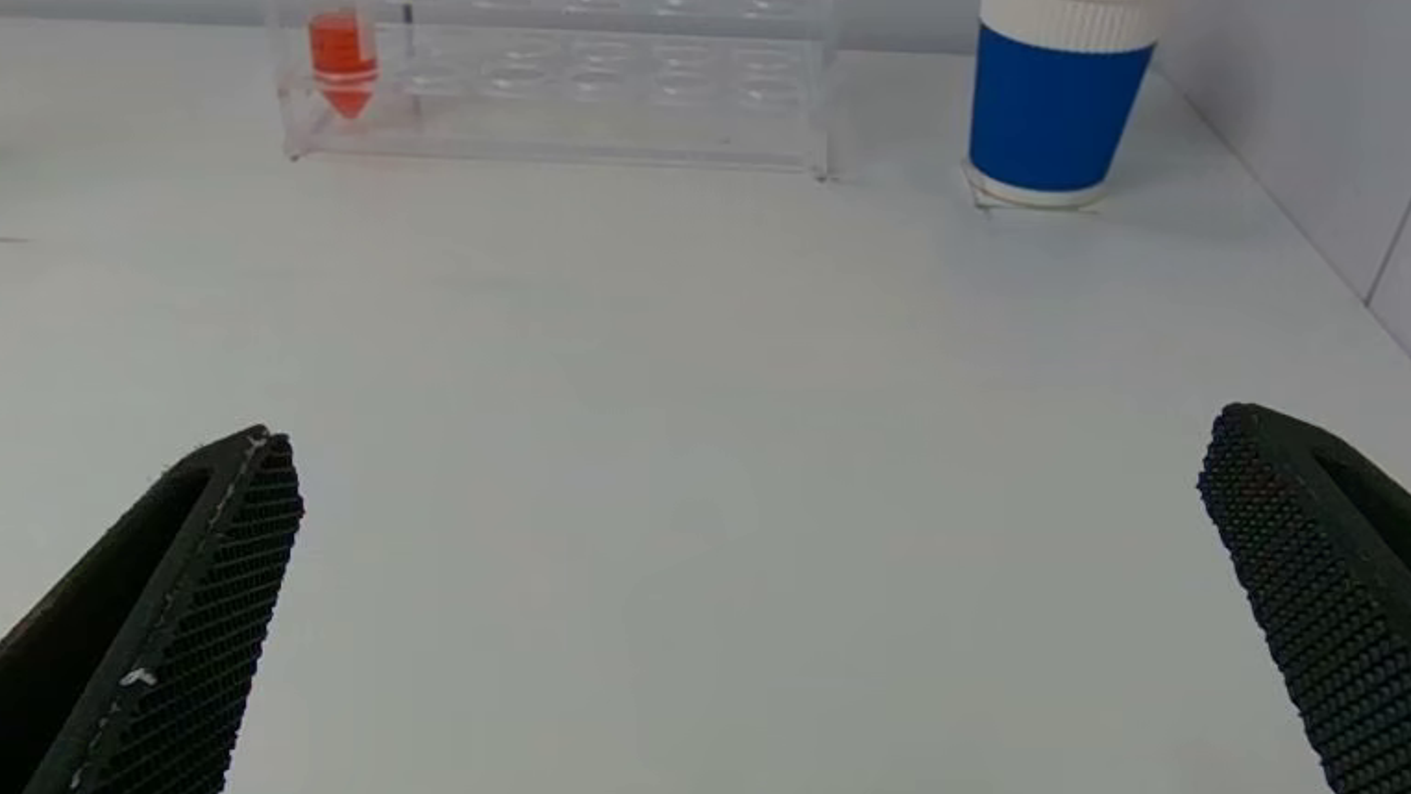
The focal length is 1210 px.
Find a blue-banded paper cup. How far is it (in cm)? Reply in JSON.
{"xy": [1064, 37], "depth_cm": 45.5}
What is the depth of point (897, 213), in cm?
49.6
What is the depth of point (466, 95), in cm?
53.7
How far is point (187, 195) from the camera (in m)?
0.49
